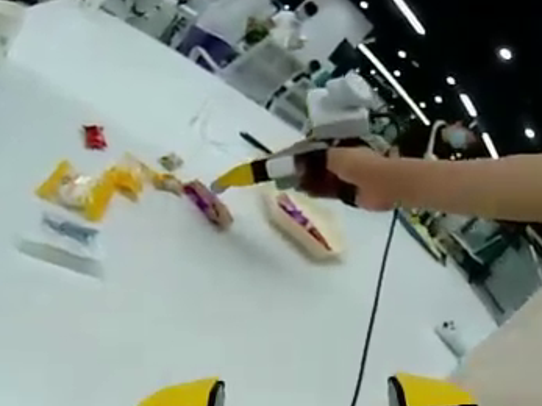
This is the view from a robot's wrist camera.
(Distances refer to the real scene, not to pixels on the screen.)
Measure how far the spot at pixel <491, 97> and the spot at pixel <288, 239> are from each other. 4.85 m.
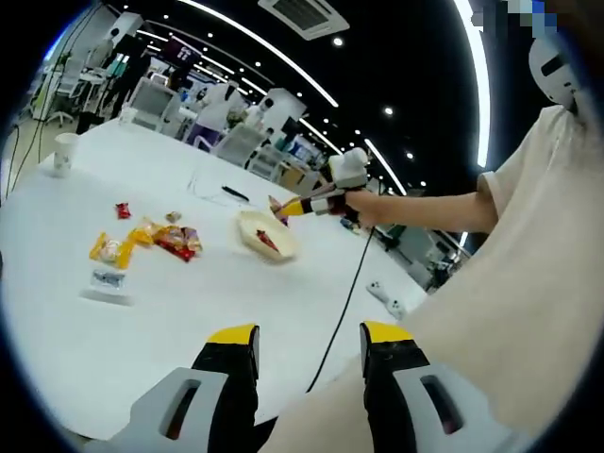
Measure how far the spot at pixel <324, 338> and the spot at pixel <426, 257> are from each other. 5.35 m.
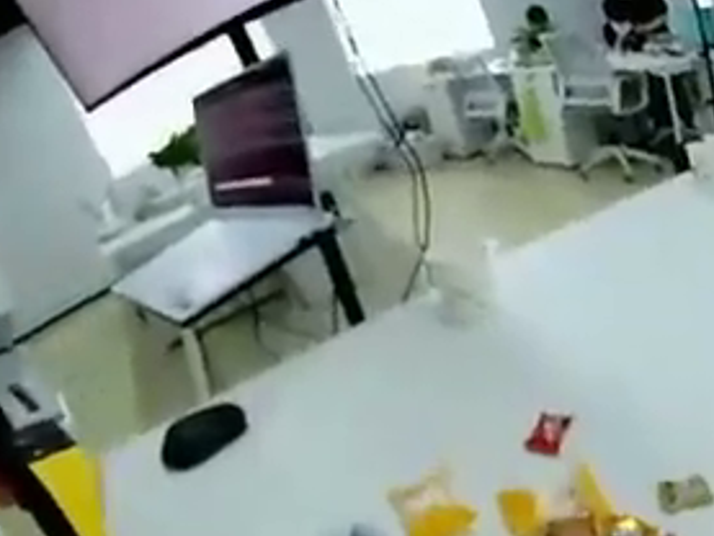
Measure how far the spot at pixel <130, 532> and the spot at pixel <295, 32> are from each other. 4.88 m.
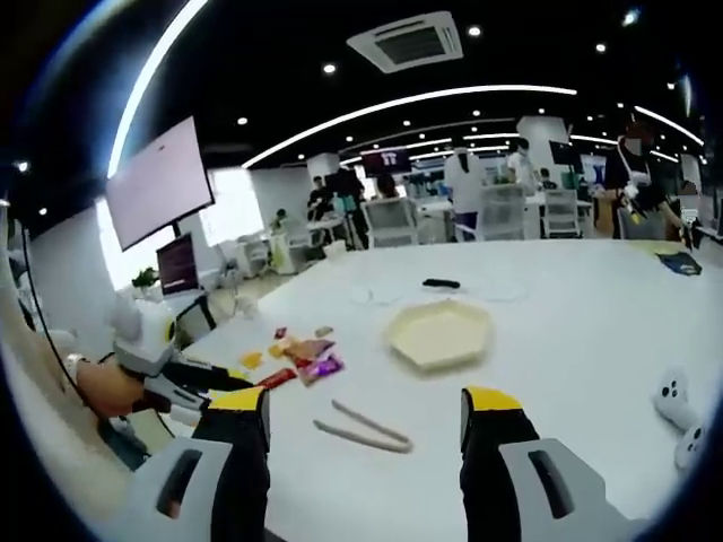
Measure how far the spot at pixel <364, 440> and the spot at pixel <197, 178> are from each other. 0.87 m.
